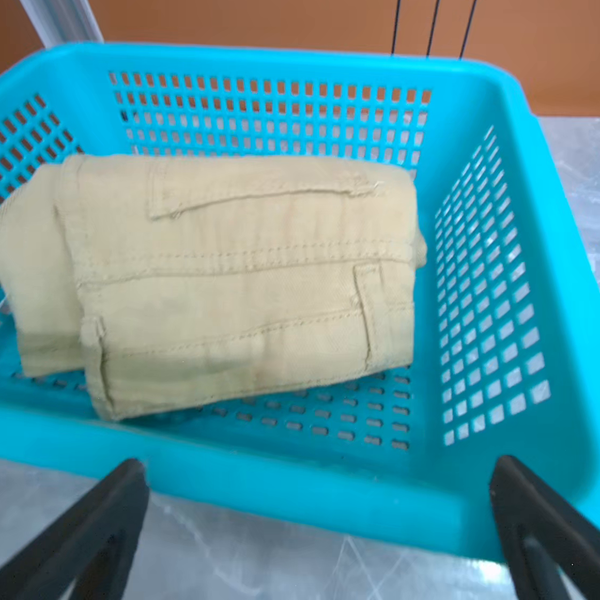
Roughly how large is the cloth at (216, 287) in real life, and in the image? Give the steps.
True size ≈ 22.6 cm
Edge pixels: (3, 286), (412, 289)
Size in pixels = √((412 − 3)² + (289 − 286)²) = 409 px
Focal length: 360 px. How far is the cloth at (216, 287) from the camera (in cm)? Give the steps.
Distance from the camera = focal length × true size ÷ size in pixels = 360 × 22.6 ÷ 409 = 19.9 cm
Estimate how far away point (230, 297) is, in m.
0.192
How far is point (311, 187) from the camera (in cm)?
20.6
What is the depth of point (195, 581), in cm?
17.0
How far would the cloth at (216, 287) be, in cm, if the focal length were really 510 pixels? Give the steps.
Distance from the camera = focal length × true size ÷ size in pixels = 510 × 22.6 ÷ 409 = 28.2 cm
